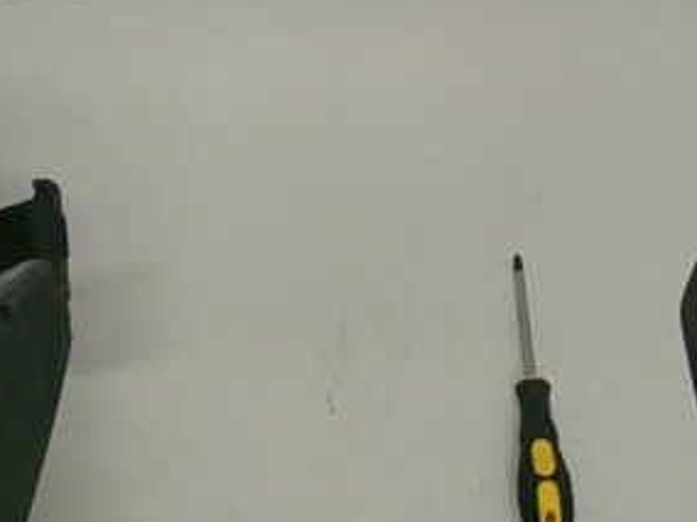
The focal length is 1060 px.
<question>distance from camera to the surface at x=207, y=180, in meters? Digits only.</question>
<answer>0.611</answer>
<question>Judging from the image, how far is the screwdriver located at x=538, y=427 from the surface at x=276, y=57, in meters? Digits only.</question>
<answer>0.275</answer>
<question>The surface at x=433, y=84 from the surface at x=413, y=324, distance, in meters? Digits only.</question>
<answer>0.153</answer>
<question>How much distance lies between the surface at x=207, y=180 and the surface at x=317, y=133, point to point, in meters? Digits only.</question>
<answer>0.069</answer>
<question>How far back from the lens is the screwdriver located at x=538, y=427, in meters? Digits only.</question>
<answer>0.520</answer>
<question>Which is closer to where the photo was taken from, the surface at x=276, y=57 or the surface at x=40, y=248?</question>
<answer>surface at x=40, y=248</answer>
